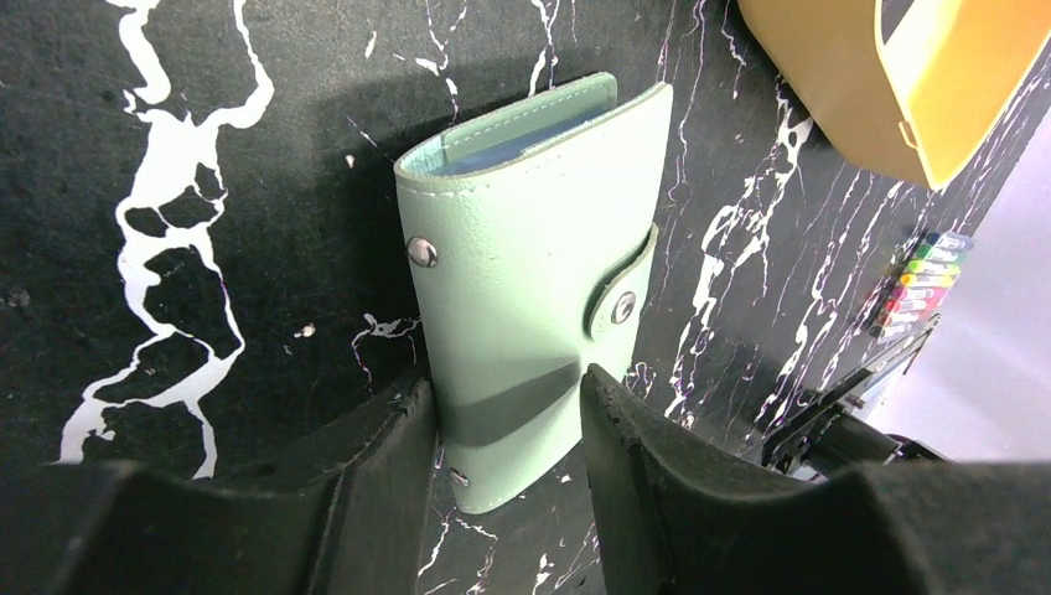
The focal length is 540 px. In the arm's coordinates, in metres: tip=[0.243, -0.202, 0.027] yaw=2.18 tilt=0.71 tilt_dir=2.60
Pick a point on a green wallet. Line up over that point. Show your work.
Green wallet: at (531, 186)
Going straight down, the gripper lands at: (507, 366)
Error right in the image: about -0.009 m (as if seen from straight overhead; perspective puts the point's pixel right of the landing spot)
Error up in the image: about 0.061 m
Image right, in the arm's axes = (cos(yaw), sin(yaw)) = (cos(2.18), sin(2.18)) = (-0.572, 0.820)
Image up, in the arm's axes = (-sin(yaw), cos(yaw)) = (-0.820, -0.572)
Move = error right * image right + error up * image up = -0.009 * (-0.572, 0.820) + 0.061 * (-0.820, -0.572) = (-0.045, -0.042) m
New position = tip + move = (0.243, -0.202) + (-0.045, -0.042) = (0.198, -0.244) m
Distance to move = sqrt((-0.045)^2 + (-0.042)^2) = 0.062 m
Lined up already (within 0.02 m)? 0.062 >= 0.02, so no
